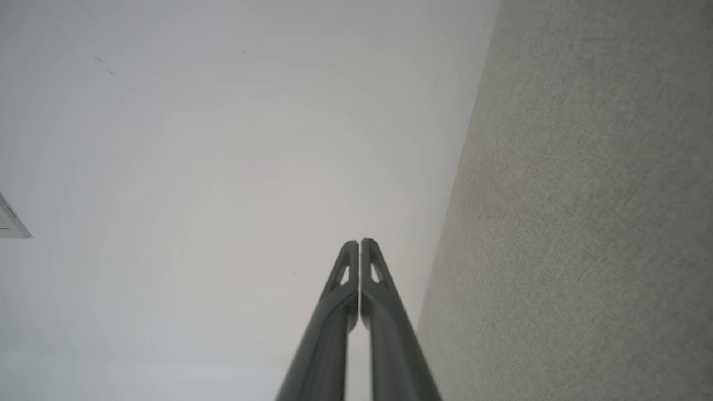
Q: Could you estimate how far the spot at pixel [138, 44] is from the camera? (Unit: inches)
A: About 17.0 inches
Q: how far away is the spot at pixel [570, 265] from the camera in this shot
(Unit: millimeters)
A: About 178 millimeters
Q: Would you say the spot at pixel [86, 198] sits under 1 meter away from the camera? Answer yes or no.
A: Yes
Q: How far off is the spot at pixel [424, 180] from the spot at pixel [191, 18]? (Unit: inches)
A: About 19.9 inches
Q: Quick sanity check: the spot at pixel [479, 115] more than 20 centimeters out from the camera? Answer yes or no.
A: Yes
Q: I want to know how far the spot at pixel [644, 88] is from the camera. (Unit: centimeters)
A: About 13.2 centimeters
